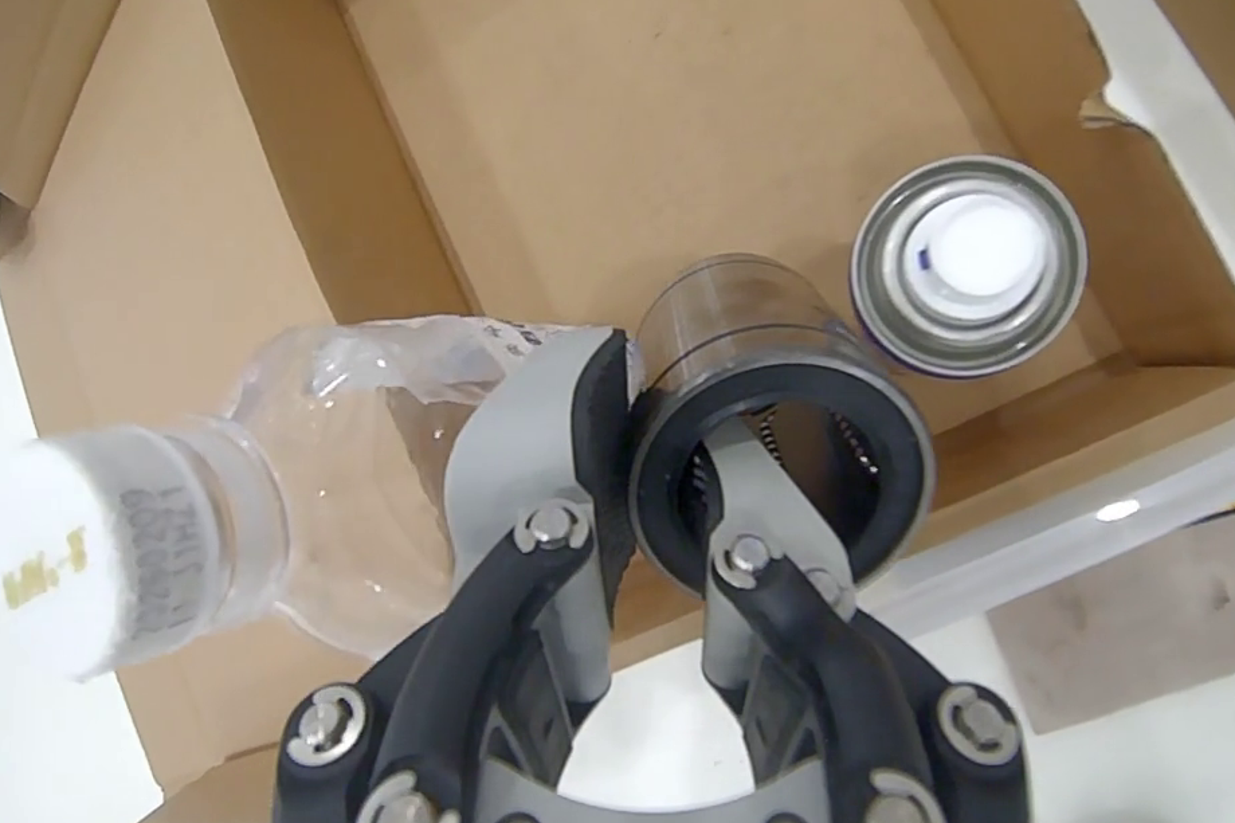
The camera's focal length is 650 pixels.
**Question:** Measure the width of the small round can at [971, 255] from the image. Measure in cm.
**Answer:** 4.3 centimetres

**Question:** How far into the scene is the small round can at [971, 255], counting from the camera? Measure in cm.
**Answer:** 10.6 centimetres

